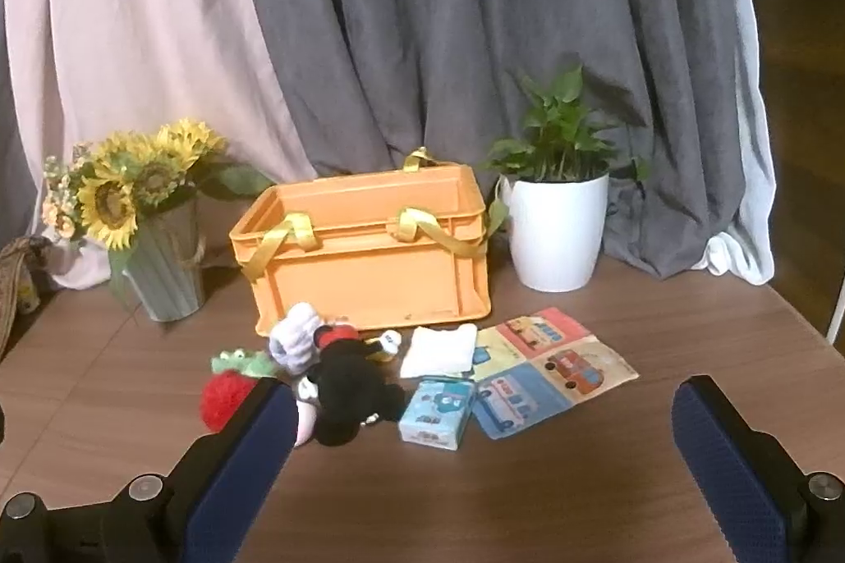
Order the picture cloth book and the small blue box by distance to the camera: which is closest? the small blue box
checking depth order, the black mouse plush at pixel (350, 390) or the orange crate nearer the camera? the black mouse plush
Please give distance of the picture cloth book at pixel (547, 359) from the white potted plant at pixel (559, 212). 17.5 cm
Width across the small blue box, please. 5.6 cm
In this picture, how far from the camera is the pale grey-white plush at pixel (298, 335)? 47.4 cm
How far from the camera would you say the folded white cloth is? 53.3 cm
